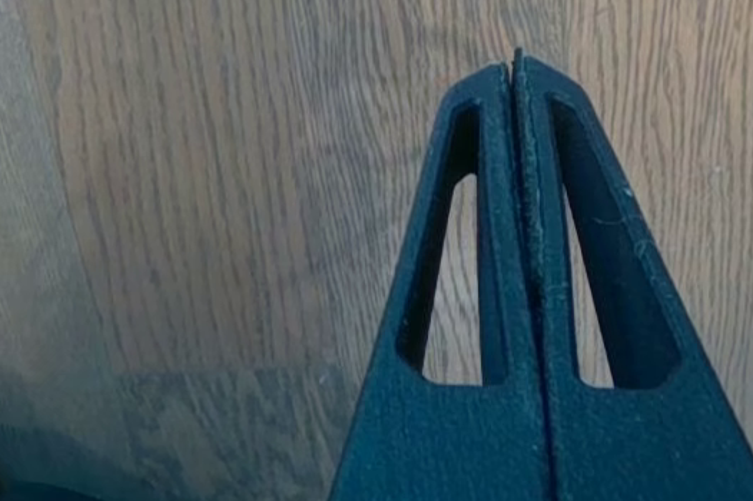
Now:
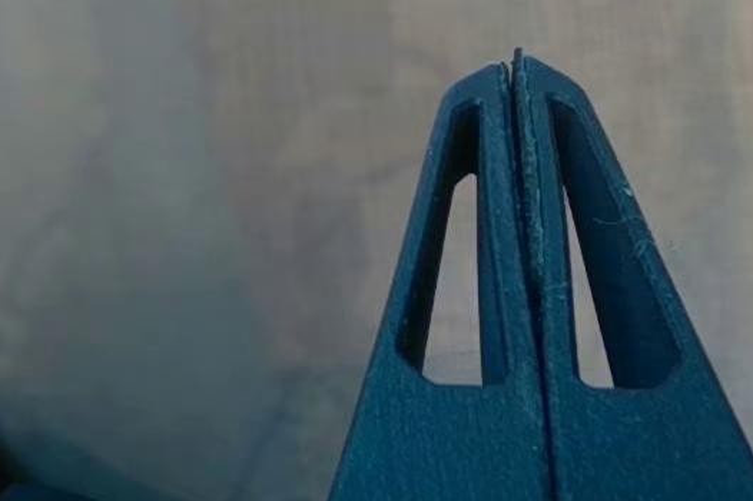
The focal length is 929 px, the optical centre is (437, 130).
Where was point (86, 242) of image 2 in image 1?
out of view
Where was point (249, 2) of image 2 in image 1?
[92, 12]
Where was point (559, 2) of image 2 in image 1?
[398, 26]
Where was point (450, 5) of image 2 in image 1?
[290, 24]
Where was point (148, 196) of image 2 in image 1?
out of view
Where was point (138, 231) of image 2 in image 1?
out of view
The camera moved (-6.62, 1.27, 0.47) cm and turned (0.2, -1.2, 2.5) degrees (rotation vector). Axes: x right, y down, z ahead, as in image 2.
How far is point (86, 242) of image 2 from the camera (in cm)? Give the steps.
In image 1: out of view, so can't triangulate
Depth by eye ≈ 47.3 cm
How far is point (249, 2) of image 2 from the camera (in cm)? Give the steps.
In image 1: (92, 12)
Lens distortion: small
Corrected for the turn = (92, 12) rotated by (-0.2, 1.2, -2.5) degrees = (109, 31)
Parallax in x = 109 − 249 = -140 px
Pixels from centre = 109 − 437 = -328 px
Depth = (focal length × move right − pixels from centre × move ahead) ÷ parallax = (929 × (-6.62) − (-328) × 0.47) ÷ (-140) = (-6149.98 − (-154.16)) ÷ (-140) = -5995.82 ÷ (-140) = 42.8 cm
